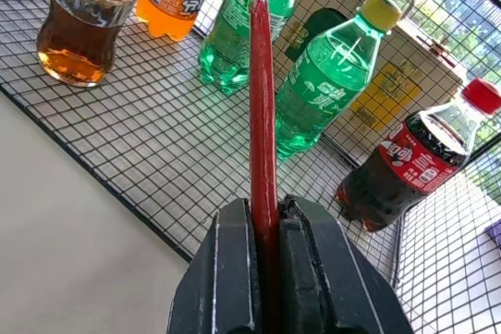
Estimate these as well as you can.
the red cap - width ... 28 millimeters
distance from the red cap to the red bottle opener ... 264 millimeters
camera proximity the red bottle opener vs the red cap ... the red bottle opener
